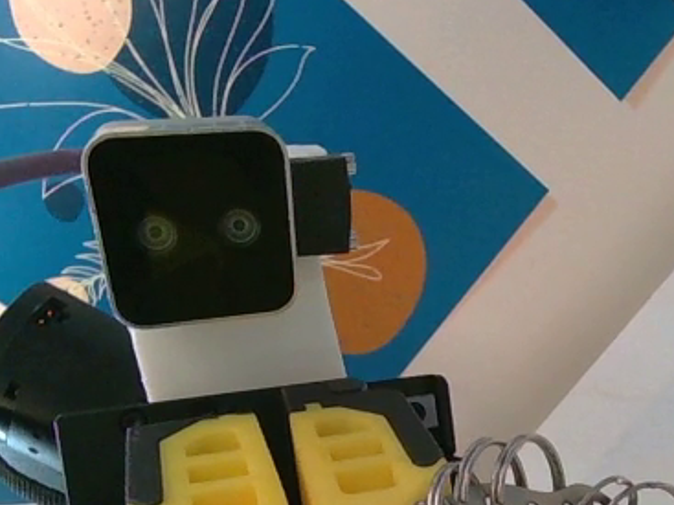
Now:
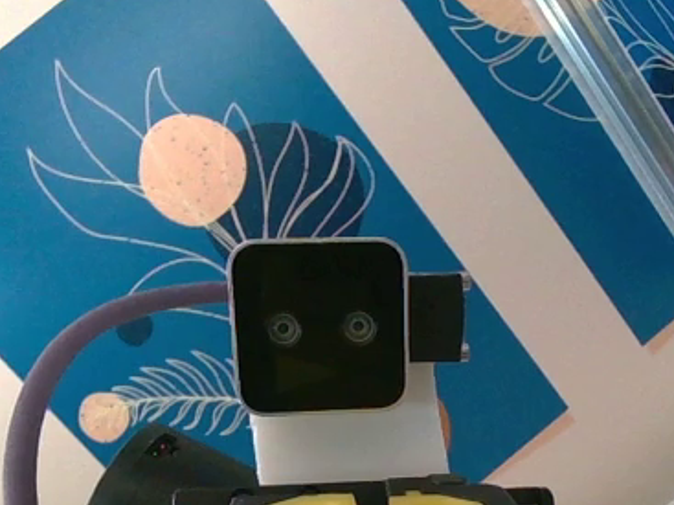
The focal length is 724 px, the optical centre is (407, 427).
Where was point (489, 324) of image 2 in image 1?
[445, 116]
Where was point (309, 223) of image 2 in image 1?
[215, 40]
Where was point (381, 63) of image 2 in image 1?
out of view
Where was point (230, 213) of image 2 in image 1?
[126, 48]
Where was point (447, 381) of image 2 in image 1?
[409, 188]
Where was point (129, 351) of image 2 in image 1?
[67, 228]
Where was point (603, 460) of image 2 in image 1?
[598, 240]
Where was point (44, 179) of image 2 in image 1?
out of view
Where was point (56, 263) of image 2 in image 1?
out of view
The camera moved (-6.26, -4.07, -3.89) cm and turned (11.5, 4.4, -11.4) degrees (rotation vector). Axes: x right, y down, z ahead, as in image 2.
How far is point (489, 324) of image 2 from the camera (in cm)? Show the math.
In image 1: (445, 116)
Lens distortion: small
With the camera's turn undone = (445, 116) rotated by (-11.5, -4.4, 11.4) degrees = (432, 284)
Shift in x = 432 − 489 = -57 px
Pixels from centre = 432 − 407 = 25 px
Depth = (focal length × move right − pixels from centre × move ahead) ÷ shift = (724 × (-6.26) − 25 × (-3.89)) ÷ (-57) = (-4532.24 − (-97.25)) ÷ (-57) = -4434.99 ÷ (-57) = 77.8 cm
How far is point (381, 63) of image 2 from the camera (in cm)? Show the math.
In image 1: out of view, so can't triangulate
Depth ≈ 70.4 cm
